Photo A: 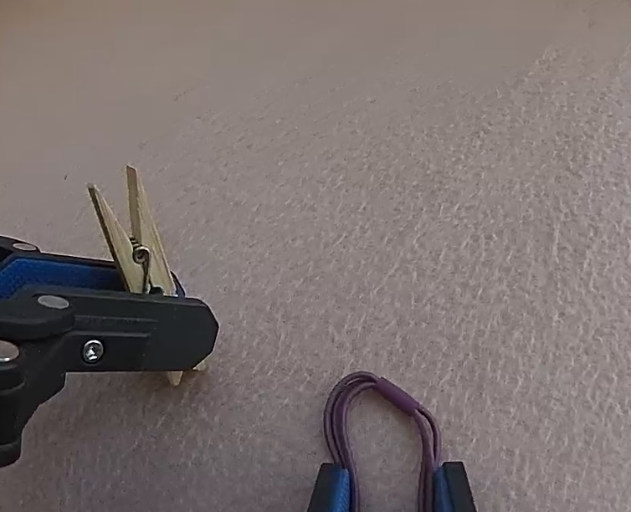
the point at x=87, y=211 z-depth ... 7.5 in
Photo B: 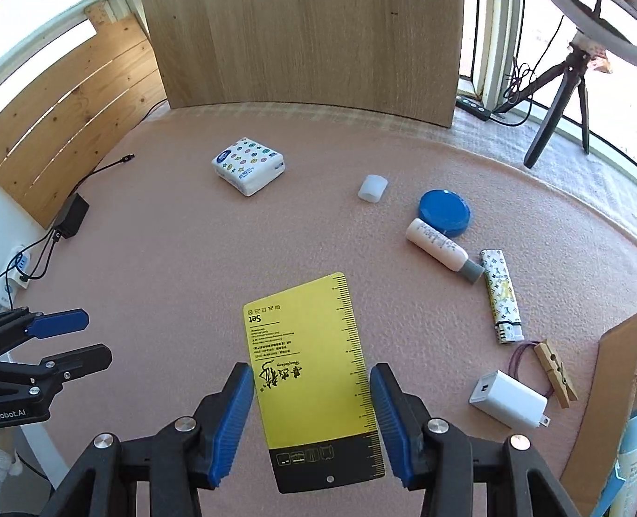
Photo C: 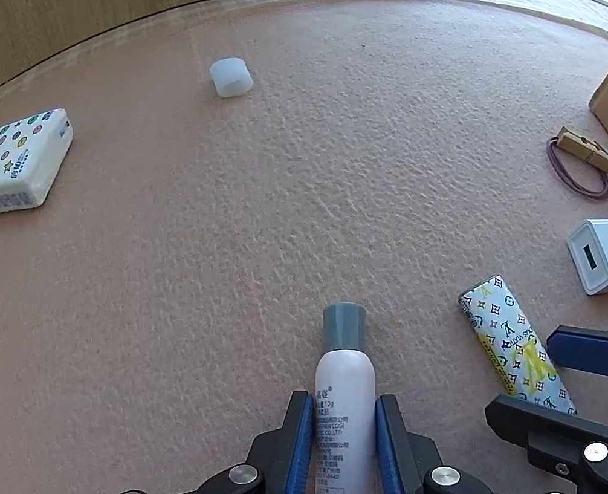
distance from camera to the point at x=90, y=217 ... 6.4 in
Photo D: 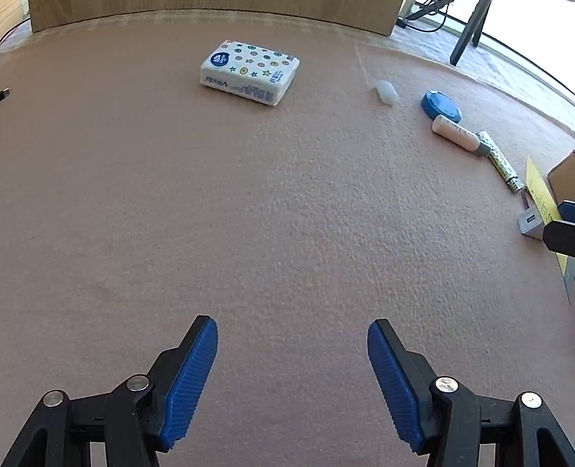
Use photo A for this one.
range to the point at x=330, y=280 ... 6.1 in
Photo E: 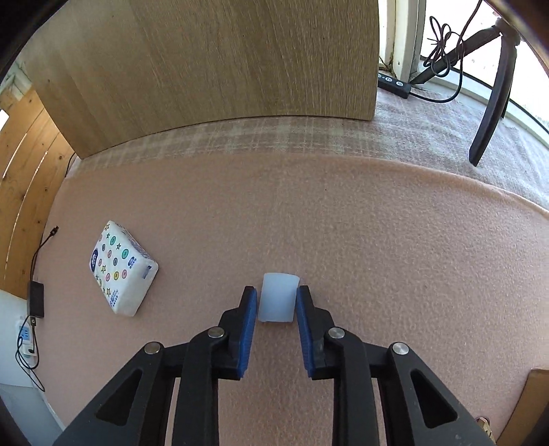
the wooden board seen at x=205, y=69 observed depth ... 5.7 in
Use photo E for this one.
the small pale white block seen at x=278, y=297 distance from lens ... 4.7 in
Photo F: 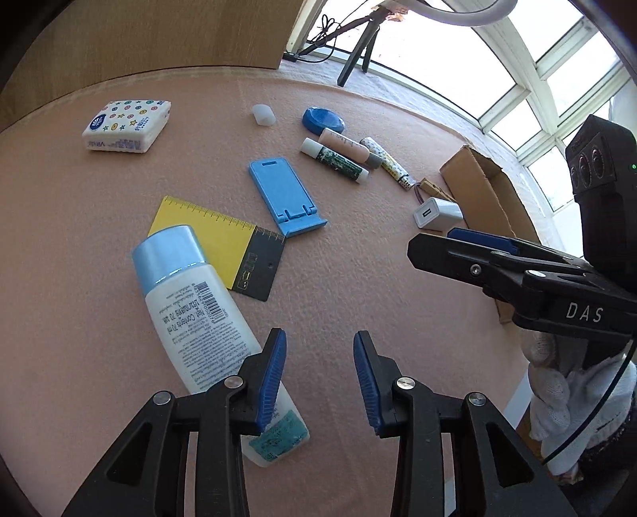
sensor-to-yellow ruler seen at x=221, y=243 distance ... 6.1 in
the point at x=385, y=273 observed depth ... 8.0 in
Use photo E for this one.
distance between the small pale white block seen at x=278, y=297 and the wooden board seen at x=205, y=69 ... 8.2 in
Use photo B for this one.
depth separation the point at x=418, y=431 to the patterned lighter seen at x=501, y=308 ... 4.8 in
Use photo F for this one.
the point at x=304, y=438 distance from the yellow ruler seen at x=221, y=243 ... 5.3 in
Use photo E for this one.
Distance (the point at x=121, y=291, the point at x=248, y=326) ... 4.4 in
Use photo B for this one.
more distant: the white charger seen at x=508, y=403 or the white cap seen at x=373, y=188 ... The white cap
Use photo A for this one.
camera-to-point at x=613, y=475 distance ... 4.3 in
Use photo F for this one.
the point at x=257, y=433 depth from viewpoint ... 2.5 in
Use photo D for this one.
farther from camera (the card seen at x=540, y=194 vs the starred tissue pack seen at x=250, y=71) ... The starred tissue pack
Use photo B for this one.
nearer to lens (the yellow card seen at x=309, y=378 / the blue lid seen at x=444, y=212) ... The yellow card
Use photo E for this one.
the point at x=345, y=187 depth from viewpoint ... 5.7 in
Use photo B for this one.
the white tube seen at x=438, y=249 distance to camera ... 8.5 in
